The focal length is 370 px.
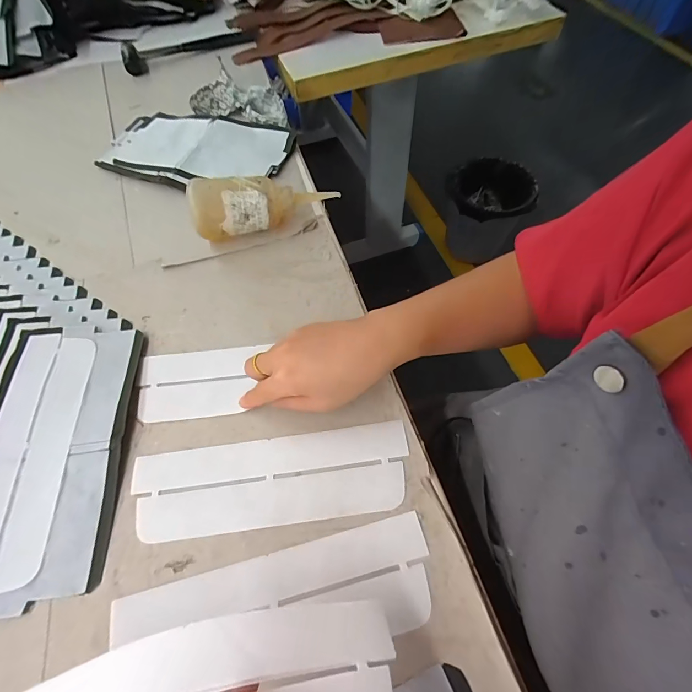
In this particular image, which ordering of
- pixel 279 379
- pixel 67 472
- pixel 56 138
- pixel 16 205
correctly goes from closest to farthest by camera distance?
pixel 279 379, pixel 67 472, pixel 16 205, pixel 56 138

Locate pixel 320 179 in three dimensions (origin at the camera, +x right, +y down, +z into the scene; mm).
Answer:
(-100, -662, 1465)

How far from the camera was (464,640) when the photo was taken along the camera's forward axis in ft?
0.80

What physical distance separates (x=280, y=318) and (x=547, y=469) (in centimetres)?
27.1

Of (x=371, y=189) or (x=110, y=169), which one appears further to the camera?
(x=371, y=189)

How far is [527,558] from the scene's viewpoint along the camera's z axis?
0.22 meters

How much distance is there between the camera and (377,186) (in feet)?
5.13

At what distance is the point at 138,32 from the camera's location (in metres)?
0.74

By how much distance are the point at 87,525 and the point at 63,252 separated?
1.073 feet

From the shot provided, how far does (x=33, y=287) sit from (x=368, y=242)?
1114 mm

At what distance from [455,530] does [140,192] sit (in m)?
0.54

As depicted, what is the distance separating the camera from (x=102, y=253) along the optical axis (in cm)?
44.1

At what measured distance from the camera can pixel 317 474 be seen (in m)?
0.30

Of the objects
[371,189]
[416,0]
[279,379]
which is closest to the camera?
[279,379]

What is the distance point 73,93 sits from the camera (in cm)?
62.8

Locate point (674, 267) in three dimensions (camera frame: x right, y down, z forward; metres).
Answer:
(0.157, -0.038, 0.176)

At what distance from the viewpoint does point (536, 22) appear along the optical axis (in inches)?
25.61

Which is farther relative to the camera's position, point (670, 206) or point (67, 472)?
point (67, 472)

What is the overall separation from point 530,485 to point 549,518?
1.9cm

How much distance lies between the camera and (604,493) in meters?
0.18

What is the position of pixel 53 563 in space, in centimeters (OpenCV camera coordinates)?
(-22.4, 16.7, 28.2)

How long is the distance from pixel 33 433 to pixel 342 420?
0.27 meters

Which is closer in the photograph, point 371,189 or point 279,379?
point 279,379
